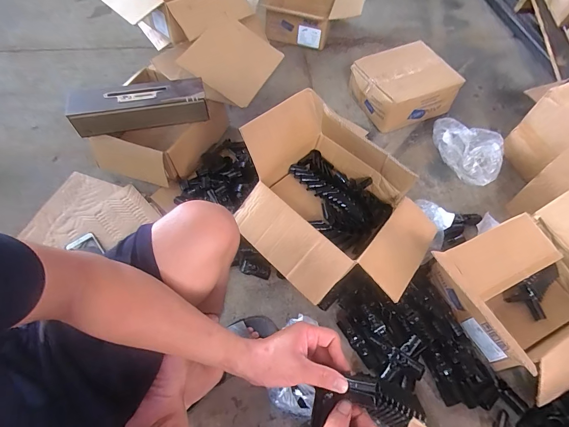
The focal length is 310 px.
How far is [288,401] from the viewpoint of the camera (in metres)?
0.643

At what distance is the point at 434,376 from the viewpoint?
0.728 meters

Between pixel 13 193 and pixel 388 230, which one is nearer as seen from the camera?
pixel 388 230

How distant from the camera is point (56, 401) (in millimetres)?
404

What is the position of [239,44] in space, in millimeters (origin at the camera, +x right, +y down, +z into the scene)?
(-156, -584, 1077)

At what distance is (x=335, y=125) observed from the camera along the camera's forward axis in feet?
2.801

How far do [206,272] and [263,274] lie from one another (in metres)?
0.414

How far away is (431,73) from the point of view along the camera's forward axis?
3.797 ft

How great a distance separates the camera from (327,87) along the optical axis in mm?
1320

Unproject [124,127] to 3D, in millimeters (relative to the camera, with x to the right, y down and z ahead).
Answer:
(-519, -276, 1006)

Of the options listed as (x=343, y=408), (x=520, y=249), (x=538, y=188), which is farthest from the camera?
(x=538, y=188)

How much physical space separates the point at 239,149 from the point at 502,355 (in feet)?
3.083

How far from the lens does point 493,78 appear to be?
1.345 m

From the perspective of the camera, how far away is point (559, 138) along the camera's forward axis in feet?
3.110

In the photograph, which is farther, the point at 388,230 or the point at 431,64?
the point at 431,64

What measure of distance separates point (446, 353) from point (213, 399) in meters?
0.559

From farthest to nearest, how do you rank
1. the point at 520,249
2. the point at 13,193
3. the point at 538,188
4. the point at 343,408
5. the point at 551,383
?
the point at 13,193 > the point at 538,188 > the point at 520,249 > the point at 551,383 > the point at 343,408

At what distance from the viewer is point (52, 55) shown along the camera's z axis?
1565 mm

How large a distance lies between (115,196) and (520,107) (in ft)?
5.268

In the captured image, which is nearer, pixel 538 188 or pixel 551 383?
pixel 551 383

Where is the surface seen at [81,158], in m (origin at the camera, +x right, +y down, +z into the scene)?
(-0.735, -0.199, 1.126)

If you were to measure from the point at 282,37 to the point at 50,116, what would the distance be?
1.061 m

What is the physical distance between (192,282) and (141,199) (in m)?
0.674
